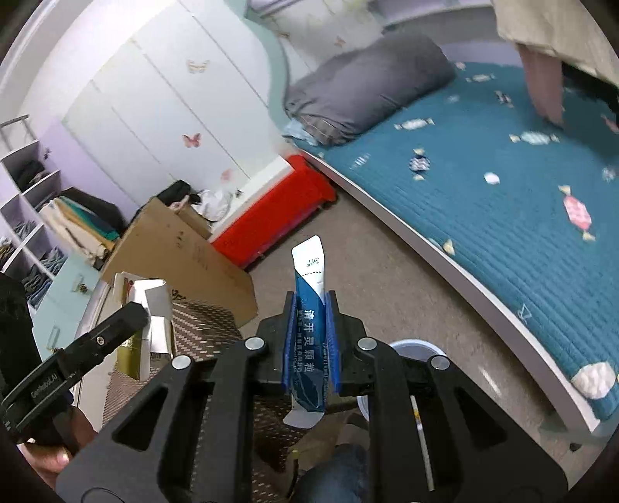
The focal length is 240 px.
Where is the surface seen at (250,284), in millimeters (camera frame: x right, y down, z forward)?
(-387, 289, 1458)

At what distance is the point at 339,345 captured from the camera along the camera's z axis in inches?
3.04

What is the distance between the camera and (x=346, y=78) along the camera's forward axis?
3.033 ft

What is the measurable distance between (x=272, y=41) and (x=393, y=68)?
2.778 ft

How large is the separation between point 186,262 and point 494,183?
122.2cm

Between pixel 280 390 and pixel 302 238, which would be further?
pixel 302 238

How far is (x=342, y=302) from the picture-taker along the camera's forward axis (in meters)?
1.039

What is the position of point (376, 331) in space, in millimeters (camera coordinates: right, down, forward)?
(254, 362, 862)

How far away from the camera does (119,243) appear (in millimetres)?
886

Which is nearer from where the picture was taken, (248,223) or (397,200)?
(397,200)

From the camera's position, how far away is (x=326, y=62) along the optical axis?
1.288 metres

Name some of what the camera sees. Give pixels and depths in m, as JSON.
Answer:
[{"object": "blue sachet", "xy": [310, 332], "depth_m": 0.104}]

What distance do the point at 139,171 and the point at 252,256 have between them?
40.15 inches

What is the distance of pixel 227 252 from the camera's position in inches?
56.11

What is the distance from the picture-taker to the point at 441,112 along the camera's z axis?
0.768 m

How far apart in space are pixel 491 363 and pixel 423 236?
1.671 feet

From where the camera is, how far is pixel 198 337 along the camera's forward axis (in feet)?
0.874

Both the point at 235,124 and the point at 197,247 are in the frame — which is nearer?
the point at 197,247
